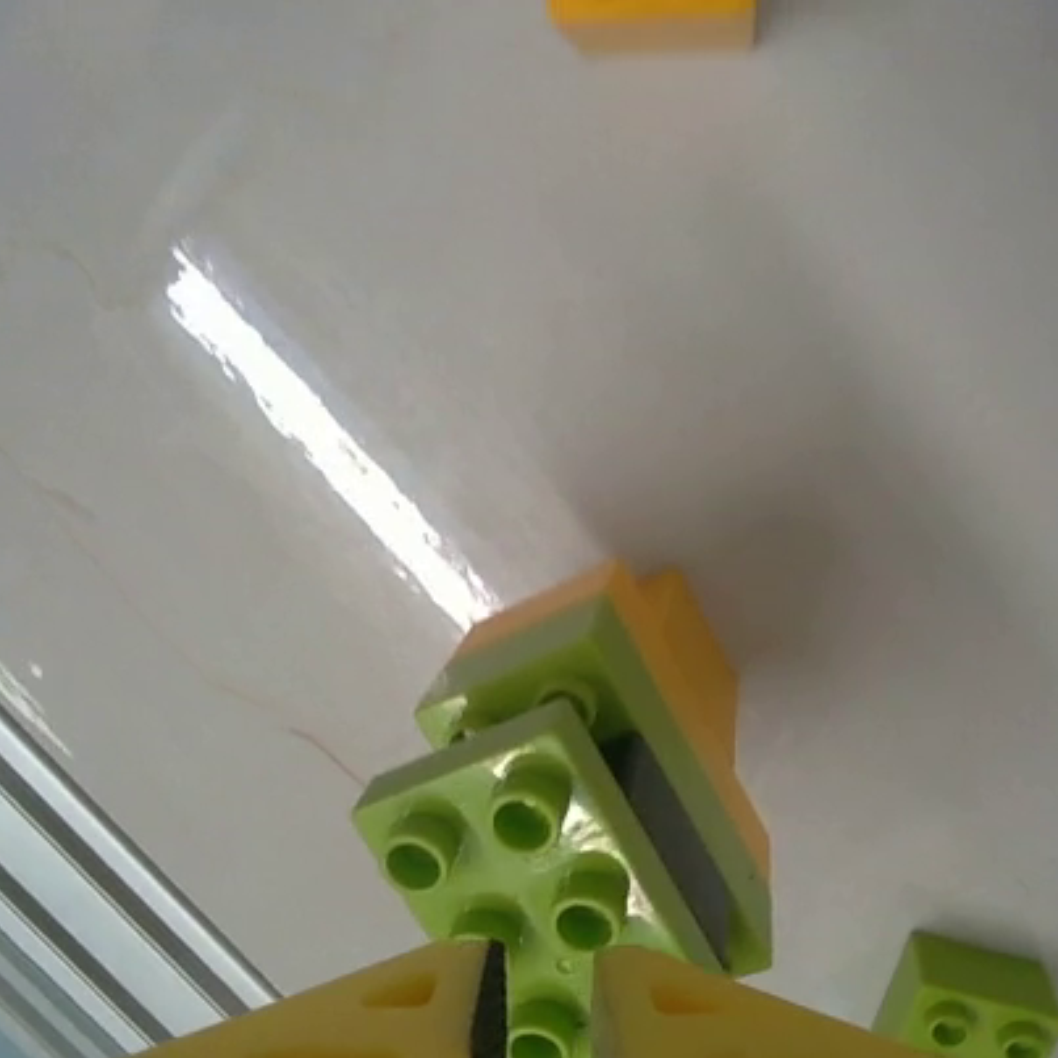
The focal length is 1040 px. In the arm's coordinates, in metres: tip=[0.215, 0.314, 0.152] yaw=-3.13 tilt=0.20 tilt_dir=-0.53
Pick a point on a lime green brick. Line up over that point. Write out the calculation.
Lime green brick: at (510, 838)
Spot straight below the gripper: (600, 756)
Gap right in the image ≈ -0.010 m
Gap up in the image ≈ -0.008 m
Image right, in the arm's axes = (cos(yaw), sin(yaw)) = (cos(-3.13), sin(-3.13)) = (-1.000, -0.012)
Image up, in the arm's axes = (-sin(yaw), cos(yaw)) = (0.012, -1.000)
Move = gap right * image right + gap up * image up = -0.010 * (-1.000, -0.012) + (-0.008) * (0.012, -1.000) = (0.010, 0.008) m
Target = tip + move = (0.215, 0.314) + (0.010, 0.008) = (0.225, 0.322) m
Length of the move = sqrt(0.010^2 + 0.008^2) = 0.013 m
Lined up to begin with (within 0.02 m)? 0.013 < 0.02, so yes
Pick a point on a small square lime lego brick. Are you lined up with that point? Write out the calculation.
Small square lime lego brick: at (983, 1009)
Spot straight below the gripper: (600, 756)
Gap right in the image ≈ 0.079 m
Gap up in the image ≈ -0.097 m
Image right, in the arm's axes = (cos(yaw), sin(yaw)) = (cos(-3.13), sin(-3.13)) = (-1.000, -0.012)
Image up, in the arm's axes = (-sin(yaw), cos(yaw)) = (0.012, -1.000)
Move = gap right * image right + gap up * image up = 0.079 * (-1.000, -0.012) + (-0.097) * (0.012, -1.000) = (-0.080, 0.096) m
Target = tip + move = (0.215, 0.314) + (-0.080, 0.096) = (0.135, 0.410) m
Length of the move = sqrt((-0.080)^2 + 0.096^2) = 0.125 m
Lined up (within 0.02 m)? 0.125 >= 0.02, so no
